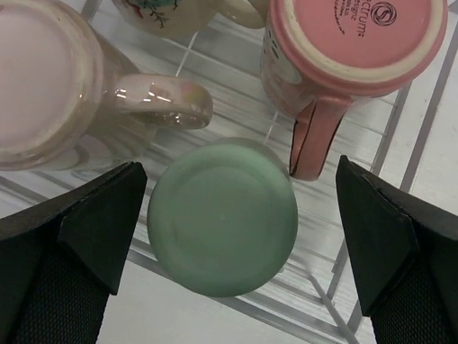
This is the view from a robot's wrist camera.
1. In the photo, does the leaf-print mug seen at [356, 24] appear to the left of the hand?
no
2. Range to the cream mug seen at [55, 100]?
~155 mm
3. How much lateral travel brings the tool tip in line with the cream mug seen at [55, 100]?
left 81 mm
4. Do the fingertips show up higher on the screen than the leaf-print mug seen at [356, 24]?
no
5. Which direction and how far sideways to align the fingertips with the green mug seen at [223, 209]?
left 5 mm
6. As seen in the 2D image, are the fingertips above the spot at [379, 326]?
yes
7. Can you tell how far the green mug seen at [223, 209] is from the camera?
~142 mm
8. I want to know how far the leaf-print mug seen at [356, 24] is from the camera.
~160 mm
